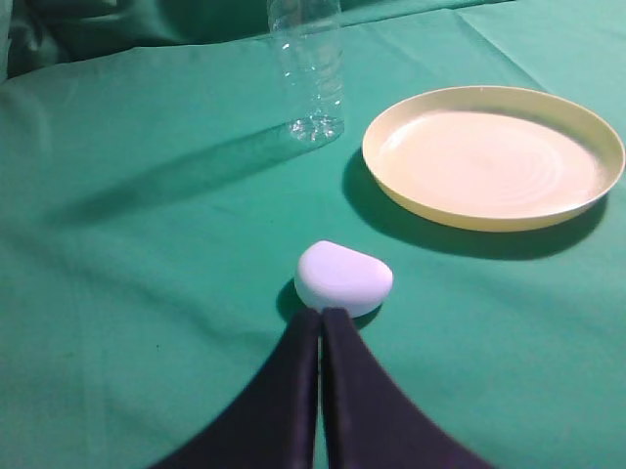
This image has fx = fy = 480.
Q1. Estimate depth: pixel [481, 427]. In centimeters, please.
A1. 23.0

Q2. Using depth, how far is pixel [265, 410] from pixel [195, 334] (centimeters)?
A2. 23.8

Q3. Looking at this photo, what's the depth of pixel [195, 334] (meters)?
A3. 0.299

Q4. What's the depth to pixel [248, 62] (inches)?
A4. 23.4

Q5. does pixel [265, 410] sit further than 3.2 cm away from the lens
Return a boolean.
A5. true

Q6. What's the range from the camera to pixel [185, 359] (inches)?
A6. 11.3

